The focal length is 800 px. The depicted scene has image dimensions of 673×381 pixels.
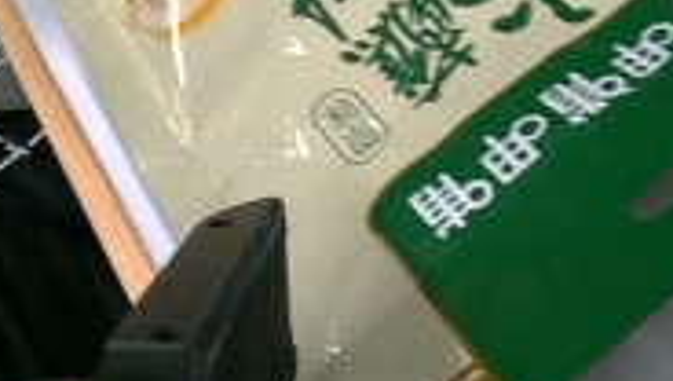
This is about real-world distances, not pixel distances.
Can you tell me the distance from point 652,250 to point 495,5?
2.43 inches

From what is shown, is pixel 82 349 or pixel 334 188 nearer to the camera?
pixel 334 188

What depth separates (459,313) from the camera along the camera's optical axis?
0.109 meters

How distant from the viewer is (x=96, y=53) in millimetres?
180

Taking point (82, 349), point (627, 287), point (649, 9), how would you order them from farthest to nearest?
point (82, 349) → point (649, 9) → point (627, 287)

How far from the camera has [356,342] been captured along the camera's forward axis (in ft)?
0.364

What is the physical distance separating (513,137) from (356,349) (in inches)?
1.54

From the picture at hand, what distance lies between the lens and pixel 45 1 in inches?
7.76

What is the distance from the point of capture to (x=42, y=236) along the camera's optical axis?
0.808 ft

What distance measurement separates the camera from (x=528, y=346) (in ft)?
0.334

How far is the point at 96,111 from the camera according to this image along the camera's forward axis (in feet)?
0.581

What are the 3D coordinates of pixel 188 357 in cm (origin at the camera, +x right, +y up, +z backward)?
(-1.2, -1.4, -6.9)

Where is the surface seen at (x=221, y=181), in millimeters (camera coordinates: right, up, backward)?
(-21, 2, -152)

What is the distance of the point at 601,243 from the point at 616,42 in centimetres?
3.5

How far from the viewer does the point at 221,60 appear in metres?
0.162

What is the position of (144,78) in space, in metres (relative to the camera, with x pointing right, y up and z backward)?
(-0.039, 0.023, -0.171)

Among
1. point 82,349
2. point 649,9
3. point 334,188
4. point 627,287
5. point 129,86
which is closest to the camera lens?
point 627,287

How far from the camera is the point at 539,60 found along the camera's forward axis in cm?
13.0

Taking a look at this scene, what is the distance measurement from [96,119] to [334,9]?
5.9 cm

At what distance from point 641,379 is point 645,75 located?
0.044 m

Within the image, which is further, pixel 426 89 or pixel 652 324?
pixel 426 89

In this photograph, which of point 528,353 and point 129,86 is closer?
point 528,353

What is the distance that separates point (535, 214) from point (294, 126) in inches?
2.19
